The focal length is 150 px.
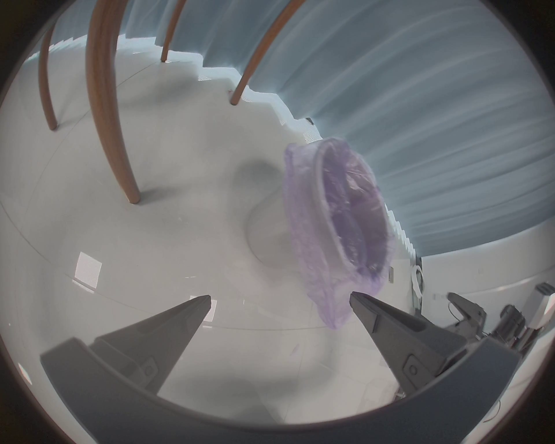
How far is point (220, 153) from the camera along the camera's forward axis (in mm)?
358

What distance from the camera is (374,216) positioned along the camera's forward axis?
10.72 inches

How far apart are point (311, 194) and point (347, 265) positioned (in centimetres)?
8.3

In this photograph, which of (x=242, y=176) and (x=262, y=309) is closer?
(x=262, y=309)

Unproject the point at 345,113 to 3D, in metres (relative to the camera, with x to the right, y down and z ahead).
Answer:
(0.268, -0.428, 0.473)

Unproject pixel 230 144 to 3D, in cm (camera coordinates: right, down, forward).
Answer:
(-13.1, -22.1, 38.3)

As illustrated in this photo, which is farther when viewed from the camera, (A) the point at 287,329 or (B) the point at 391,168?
(B) the point at 391,168

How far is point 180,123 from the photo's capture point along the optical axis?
11.98 inches

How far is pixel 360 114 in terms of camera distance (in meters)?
0.443

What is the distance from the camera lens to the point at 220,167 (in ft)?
1.154

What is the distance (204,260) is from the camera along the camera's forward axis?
28.5 centimetres

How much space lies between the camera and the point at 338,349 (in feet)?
1.465

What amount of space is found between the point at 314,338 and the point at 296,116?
31.45 inches

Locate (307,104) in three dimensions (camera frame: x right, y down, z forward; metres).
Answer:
(0.113, -0.435, 0.457)

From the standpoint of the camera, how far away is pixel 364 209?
278mm

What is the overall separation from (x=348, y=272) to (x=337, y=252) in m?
0.030

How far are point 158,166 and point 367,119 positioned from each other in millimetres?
773

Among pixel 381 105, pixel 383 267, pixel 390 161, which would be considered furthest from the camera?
pixel 390 161

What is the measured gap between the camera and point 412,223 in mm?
1018

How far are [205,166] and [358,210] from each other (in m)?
0.356

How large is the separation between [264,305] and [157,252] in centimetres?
26.2

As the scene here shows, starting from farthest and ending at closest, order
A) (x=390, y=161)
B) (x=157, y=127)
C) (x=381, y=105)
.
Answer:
(x=390, y=161)
(x=381, y=105)
(x=157, y=127)

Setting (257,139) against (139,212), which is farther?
(257,139)
